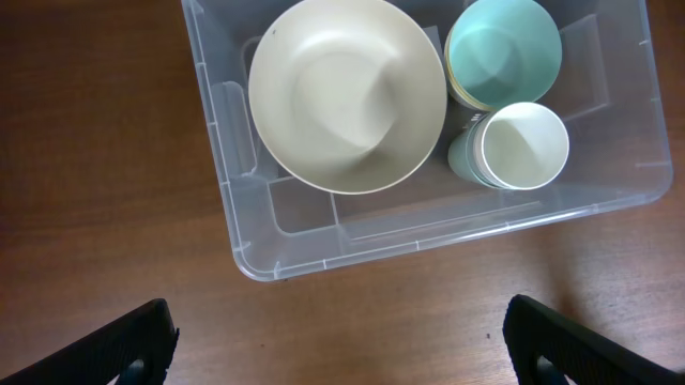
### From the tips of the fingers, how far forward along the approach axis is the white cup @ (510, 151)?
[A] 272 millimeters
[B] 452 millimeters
A

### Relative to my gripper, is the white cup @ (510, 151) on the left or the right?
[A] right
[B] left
A

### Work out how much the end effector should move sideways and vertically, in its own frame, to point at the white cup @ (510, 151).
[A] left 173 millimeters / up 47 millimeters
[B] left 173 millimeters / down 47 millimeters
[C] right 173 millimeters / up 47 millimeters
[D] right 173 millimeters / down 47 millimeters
D

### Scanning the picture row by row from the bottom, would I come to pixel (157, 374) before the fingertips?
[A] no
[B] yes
B

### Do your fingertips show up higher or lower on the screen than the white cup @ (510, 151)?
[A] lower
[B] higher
A

